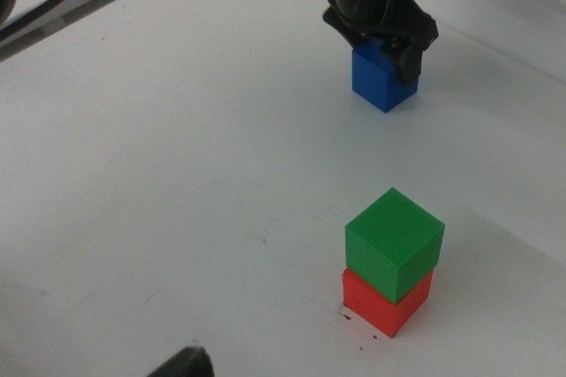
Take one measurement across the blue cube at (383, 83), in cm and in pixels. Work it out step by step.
Real size ≈ 7.3 cm
Edge pixels: (353, 51), (401, 102)
Size in pixels = √((401 − 353)² + (102 − 51)²) = 70 px
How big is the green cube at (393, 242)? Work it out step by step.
Real size ≈ 6.4 cm
Edge pixels: (363, 278), (421, 209)
Size in pixels = √((421 − 363)² + (278 − 209)²) = 90 px
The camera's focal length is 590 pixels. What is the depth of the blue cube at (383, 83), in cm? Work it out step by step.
Depth = focal length × real size ÷ size in pixels = 590 × 7.3 ÷ 70 = 61.5 cm
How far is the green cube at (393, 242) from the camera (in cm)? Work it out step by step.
Depth = focal length × real size ÷ size in pixels = 590 × 6.4 ÷ 90 = 42.0 cm
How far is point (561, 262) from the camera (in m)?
0.523
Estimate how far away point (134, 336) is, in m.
0.459
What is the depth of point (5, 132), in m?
0.581
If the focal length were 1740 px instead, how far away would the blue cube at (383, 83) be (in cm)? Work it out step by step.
Depth = focal length × real size ÷ size in pixels = 1740 × 7.3 ÷ 70 = 181.5 cm
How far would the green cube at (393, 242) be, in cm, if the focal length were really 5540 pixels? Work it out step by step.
Depth = focal length × real size ÷ size in pixels = 5540 × 6.4 ÷ 90 = 394.0 cm
